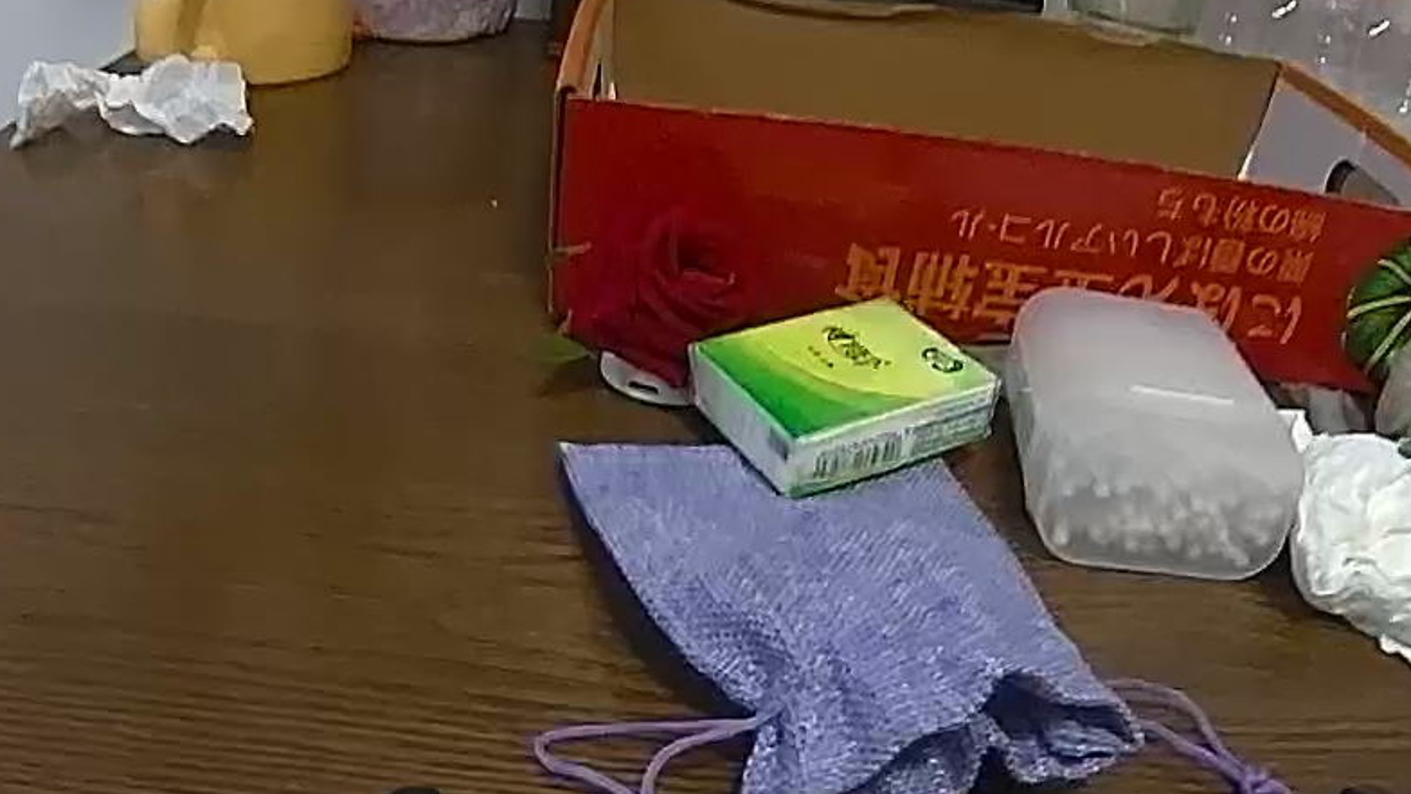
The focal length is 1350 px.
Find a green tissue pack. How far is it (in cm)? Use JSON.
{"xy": [848, 389], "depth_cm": 33.1}
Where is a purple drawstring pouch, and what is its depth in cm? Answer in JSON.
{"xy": [848, 641], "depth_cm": 24.3}
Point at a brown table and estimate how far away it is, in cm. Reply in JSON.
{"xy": [2, 524], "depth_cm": 26.7}
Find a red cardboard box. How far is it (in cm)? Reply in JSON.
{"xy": [974, 218], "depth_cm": 39.7}
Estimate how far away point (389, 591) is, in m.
0.276
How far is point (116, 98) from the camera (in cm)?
48.9
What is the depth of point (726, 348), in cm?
34.1
